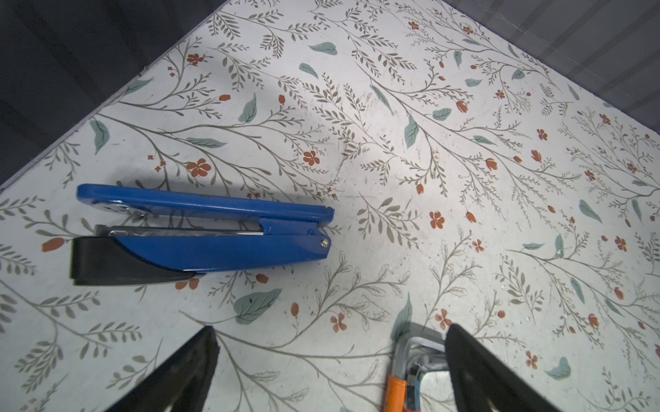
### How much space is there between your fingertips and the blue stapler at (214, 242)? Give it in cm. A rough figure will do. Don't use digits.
Nine centimetres.

